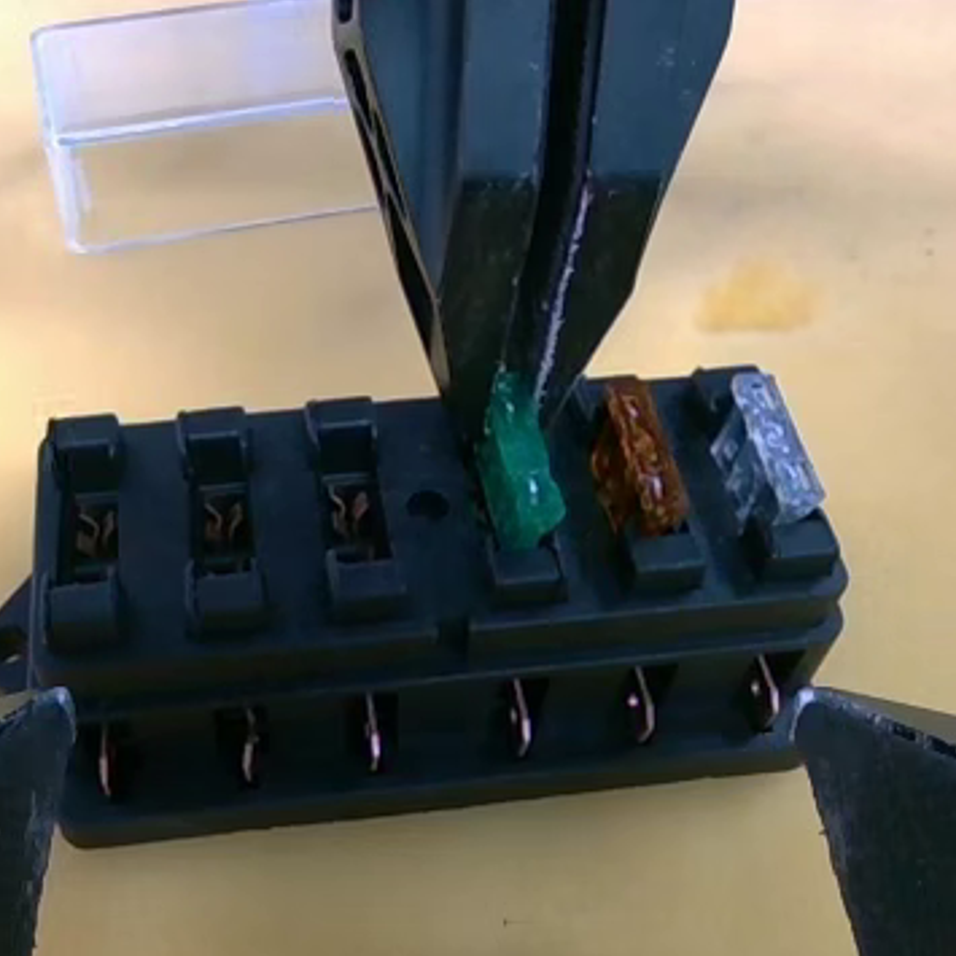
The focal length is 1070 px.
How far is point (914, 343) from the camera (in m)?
0.19
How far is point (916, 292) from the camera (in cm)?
19.7
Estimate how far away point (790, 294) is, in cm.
19.7
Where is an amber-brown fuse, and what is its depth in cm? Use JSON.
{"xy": [636, 475], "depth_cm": 12.9}
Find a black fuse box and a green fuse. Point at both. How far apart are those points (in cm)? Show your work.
Black fuse box: at (276, 604), depth ≈ 12.8 cm
Green fuse: at (523, 496), depth ≈ 12.4 cm
Offset across the image ≈ 3.2 cm
Depth offset = 12.8 - 12.4 = 0.4 cm
Distance = √(offset across the image² + depth offset²) = √(3.2² + 0.4²) = 3.2 cm
